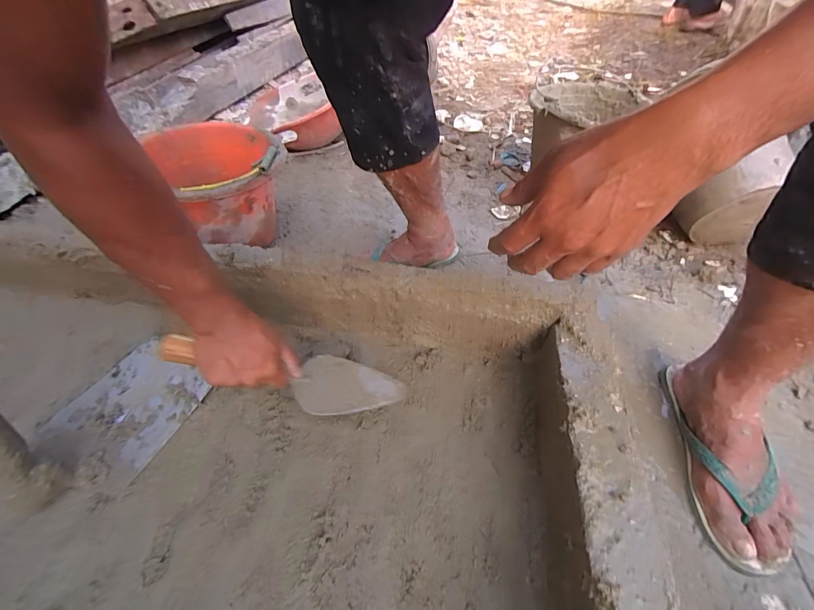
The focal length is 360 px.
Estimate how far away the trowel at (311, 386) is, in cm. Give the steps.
Edges: (162, 359), (405, 391)
Actual span ≈ 34.8 cm
Apparent span = sqrt((405 - 162)^2 + (391 - 359)^2) = 245 px
Depth = focal length * actual span / apparent span = 360 * 34.8 / 245 = 51.1 cm
